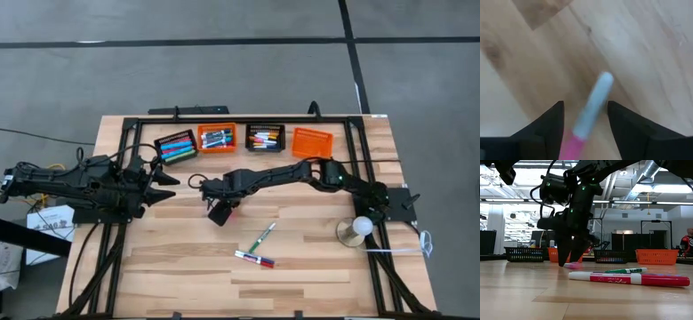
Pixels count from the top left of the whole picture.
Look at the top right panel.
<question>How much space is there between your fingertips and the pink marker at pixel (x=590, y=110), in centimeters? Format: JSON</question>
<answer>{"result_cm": 0.5}</answer>
